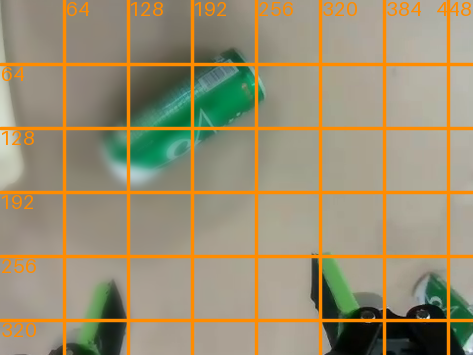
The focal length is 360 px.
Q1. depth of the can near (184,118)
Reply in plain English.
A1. Maybe 10.3 in.

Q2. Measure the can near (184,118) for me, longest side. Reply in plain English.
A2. I make the can near (184,118) about 5.2 in.

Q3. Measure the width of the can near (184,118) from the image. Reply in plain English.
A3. I'd estimate 1.8 in.

